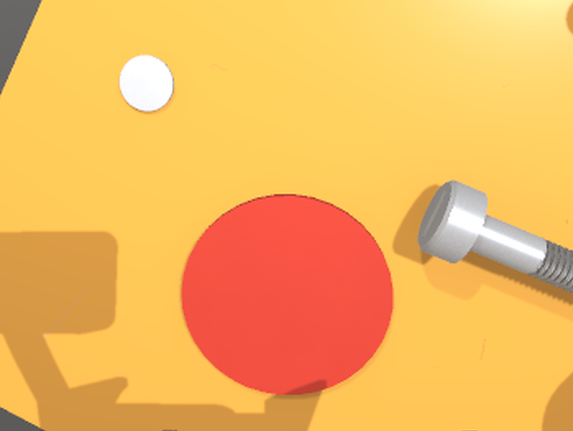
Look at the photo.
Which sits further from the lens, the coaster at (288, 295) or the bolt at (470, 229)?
Of the bolt at (470, 229) and the coaster at (288, 295), the one farther from the camera is the coaster.
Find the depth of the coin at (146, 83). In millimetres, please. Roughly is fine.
The camera sees the coin at (146, 83) at a depth of 249 mm.
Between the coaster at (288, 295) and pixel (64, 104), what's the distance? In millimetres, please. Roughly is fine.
Going straight from the coaster at (288, 295) to pixel (64, 104) covers 123 mm.
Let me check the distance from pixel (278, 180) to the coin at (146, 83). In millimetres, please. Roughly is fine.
Measured in 3D, the distance from pixel (278, 180) to the coin at (146, 83) is 66 mm.
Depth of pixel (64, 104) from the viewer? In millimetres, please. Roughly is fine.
The distance between the camera and pixel (64, 104) comes out to 254 mm.
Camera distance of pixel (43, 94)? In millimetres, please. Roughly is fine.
From where the picture was taken, pixel (43, 94) is about 254 mm away.
